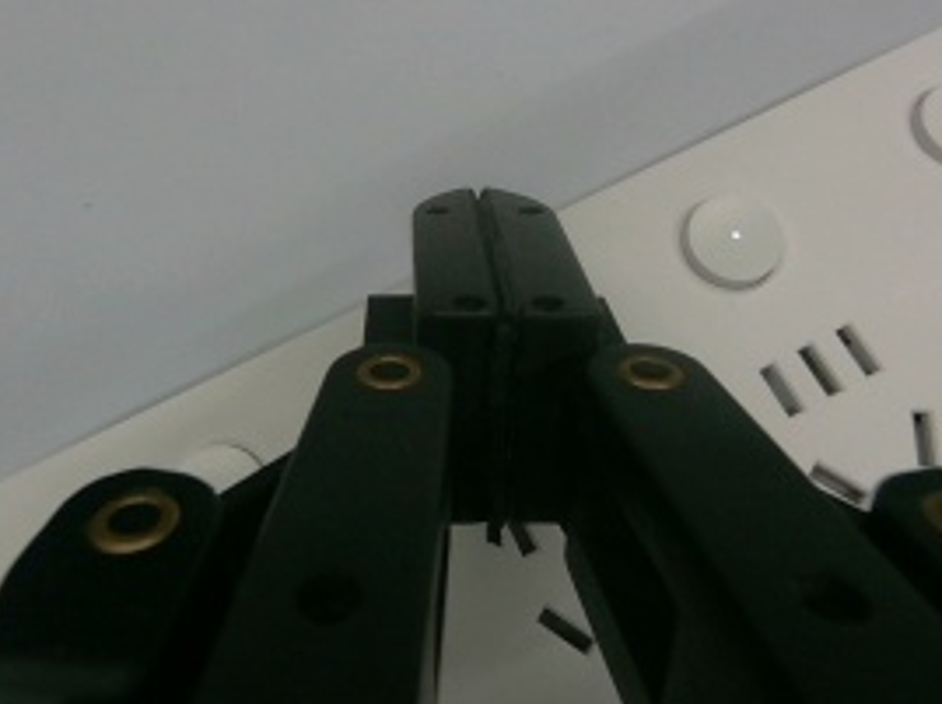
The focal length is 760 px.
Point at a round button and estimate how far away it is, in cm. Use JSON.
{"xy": [737, 236], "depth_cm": 11.4}
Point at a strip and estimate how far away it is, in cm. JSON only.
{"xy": [908, 274], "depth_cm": 11.2}
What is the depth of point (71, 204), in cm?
16.3
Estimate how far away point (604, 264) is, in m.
0.116
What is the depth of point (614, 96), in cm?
16.2
